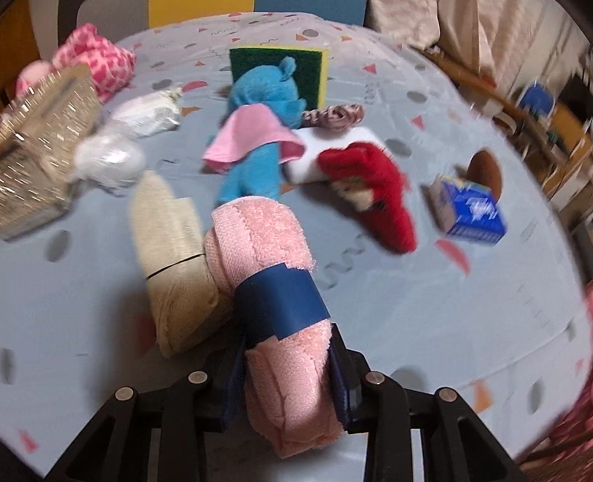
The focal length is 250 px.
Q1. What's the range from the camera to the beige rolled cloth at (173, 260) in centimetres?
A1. 11.4

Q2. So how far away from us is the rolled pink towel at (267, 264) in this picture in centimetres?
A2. 10.6

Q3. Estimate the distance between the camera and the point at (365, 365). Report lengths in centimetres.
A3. 8.5

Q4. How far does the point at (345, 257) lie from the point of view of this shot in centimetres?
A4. 16.4

